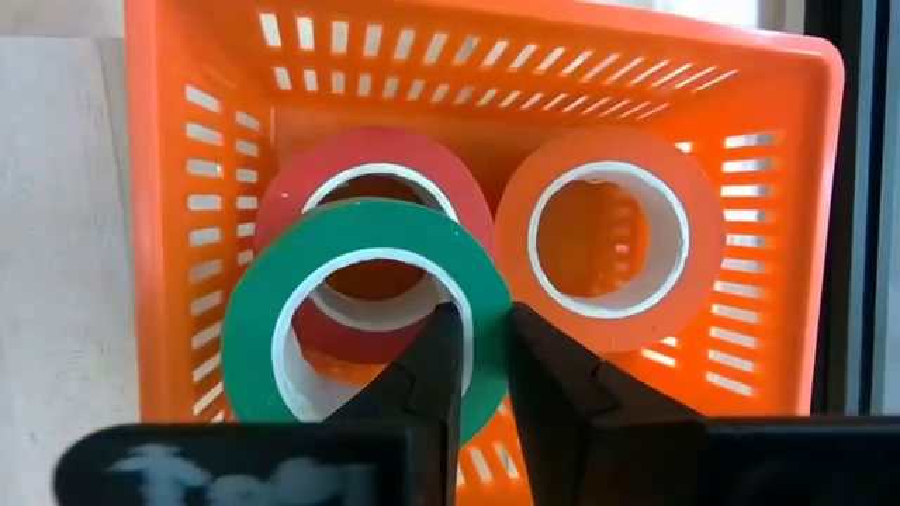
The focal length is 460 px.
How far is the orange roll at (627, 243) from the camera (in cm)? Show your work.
True size ≈ 6.4 cm
Opposite edges: (516, 170), (706, 296)
Size in pixels = √((706 - 516)² + (296 - 170)²) = 228 px
Depth = focal length · true size / size in pixels = 460 · 6.4 / 228 = 12.9 cm
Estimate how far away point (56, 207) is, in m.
0.120
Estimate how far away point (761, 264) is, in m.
0.122
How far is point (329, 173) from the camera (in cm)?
11.1
